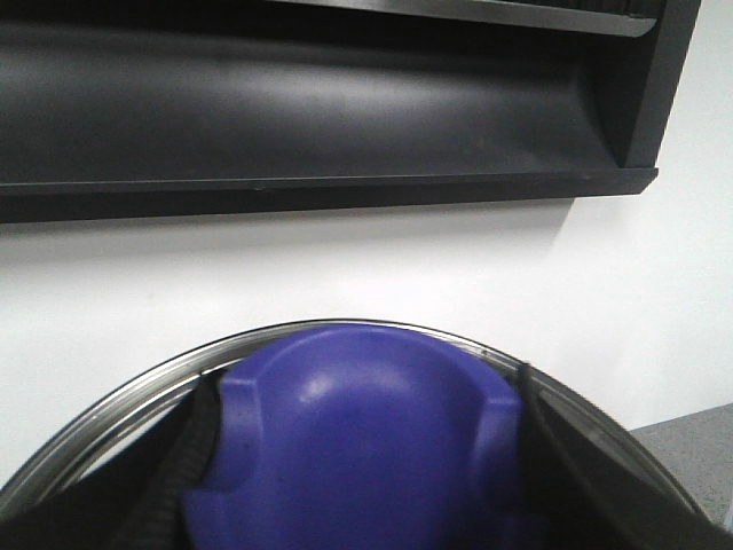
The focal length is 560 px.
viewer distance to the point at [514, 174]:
414mm
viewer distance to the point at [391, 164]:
388mm
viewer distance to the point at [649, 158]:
451mm
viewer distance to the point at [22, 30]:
312mm
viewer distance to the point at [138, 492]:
65mm
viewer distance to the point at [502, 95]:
433mm
